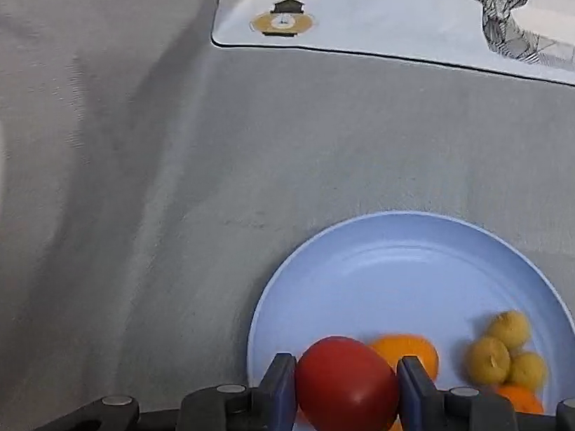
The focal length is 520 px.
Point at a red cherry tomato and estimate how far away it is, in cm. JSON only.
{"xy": [347, 387], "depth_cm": 13.0}
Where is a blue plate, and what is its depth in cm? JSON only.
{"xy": [425, 274], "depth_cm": 31.9}
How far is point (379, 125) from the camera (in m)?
0.403
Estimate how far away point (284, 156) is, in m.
0.373
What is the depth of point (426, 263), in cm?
32.2
